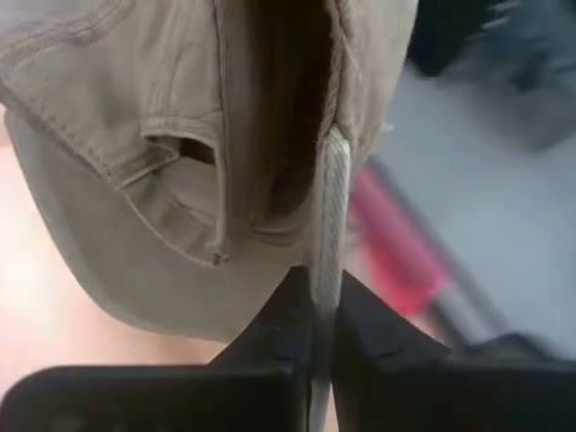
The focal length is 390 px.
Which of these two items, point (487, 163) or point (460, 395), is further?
point (487, 163)

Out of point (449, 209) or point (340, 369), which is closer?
point (340, 369)

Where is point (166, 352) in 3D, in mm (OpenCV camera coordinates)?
(-113, 126, 356)

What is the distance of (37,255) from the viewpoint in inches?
13.41

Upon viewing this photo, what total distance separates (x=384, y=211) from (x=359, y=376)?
41.6 cm

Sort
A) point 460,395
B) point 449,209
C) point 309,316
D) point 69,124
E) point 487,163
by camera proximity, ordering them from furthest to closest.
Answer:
1. point 487,163
2. point 449,209
3. point 69,124
4. point 309,316
5. point 460,395

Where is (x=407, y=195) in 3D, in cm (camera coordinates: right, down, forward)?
(55.9, -9.8, 184.4)

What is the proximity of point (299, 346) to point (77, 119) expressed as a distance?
13.9 centimetres

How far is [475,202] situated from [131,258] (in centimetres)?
213.3

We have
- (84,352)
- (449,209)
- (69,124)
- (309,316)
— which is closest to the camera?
(309,316)

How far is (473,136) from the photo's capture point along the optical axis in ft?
7.465

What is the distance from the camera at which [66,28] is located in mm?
145

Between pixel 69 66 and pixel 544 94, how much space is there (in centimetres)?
324.3

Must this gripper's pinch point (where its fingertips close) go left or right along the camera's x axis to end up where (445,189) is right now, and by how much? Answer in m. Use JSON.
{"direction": "right", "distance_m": 0.786}

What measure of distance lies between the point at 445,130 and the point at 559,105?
3.753 ft

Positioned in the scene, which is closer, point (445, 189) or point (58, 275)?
point (58, 275)

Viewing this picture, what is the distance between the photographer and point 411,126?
6.832ft

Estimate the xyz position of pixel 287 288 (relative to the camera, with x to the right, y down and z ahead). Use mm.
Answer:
(0, 16, 88)

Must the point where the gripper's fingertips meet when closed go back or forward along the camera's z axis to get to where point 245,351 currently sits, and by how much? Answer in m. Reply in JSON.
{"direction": "back", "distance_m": 0.048}

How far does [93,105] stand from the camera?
155 mm

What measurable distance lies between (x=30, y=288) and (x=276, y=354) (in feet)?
1.148

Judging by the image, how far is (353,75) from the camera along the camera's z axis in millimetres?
79

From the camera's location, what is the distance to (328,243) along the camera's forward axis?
81mm

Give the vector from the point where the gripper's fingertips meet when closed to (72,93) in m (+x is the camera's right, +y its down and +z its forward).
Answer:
(-0.093, -0.068, 0.042)

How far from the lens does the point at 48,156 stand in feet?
0.528

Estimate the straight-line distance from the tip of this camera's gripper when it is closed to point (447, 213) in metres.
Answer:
1.954

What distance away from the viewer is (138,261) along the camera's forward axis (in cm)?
17.8
